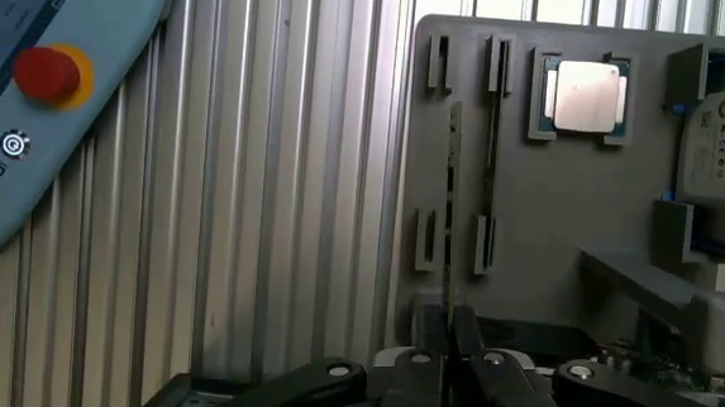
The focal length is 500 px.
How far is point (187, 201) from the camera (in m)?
0.32
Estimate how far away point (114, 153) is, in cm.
32.3
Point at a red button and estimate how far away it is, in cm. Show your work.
Location: (46, 73)
Endpoints: (46, 48), (46, 100)
Size in pixels = 100 - 48 = 52 px
Real size ≈ 2.8 cm
Depth = focal length * real size / size in pixels = 500 * 2.8 / 52 = 26.9 cm
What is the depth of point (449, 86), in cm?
29.5
